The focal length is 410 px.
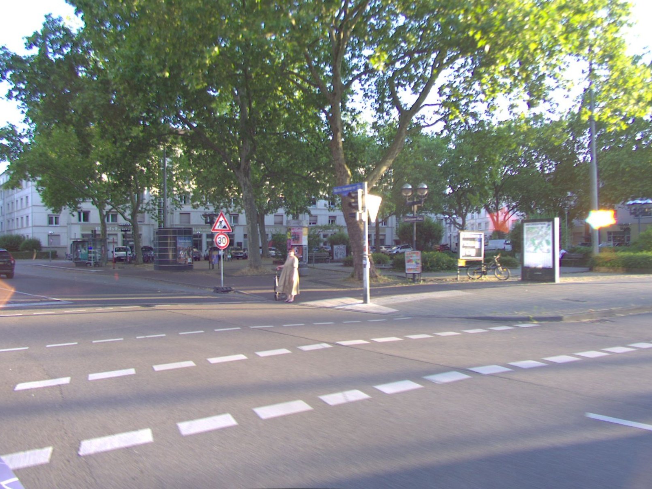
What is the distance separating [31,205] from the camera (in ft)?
191

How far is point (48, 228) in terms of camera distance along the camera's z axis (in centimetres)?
5928

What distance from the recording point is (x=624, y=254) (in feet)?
71.2

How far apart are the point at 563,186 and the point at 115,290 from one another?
2083 inches

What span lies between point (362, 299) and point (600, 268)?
16.5 metres

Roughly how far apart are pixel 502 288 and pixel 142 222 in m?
54.5

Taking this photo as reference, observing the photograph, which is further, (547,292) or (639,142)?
(639,142)

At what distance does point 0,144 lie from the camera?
1039 inches

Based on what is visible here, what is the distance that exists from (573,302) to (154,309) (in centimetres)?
1110

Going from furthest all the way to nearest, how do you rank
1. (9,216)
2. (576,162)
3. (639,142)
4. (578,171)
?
(9,216) → (578,171) → (576,162) → (639,142)

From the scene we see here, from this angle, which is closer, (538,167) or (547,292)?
(547,292)

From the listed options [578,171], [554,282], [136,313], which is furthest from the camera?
[578,171]

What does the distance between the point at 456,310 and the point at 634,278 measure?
11.7 meters

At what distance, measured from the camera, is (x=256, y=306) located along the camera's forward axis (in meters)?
11.6

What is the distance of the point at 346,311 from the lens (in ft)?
35.5

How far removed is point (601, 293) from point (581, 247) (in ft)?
52.0

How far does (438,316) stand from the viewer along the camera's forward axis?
9617 millimetres

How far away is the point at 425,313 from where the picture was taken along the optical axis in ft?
32.5

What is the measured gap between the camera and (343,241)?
33881 millimetres

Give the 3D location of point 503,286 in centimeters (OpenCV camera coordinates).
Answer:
(621, 142, 1472)

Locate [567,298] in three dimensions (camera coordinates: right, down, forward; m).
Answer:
(6.74, 1.48, 11.87)

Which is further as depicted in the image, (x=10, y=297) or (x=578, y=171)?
(x=578, y=171)

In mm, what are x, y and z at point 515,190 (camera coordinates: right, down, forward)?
(24747, -6825, 55158)
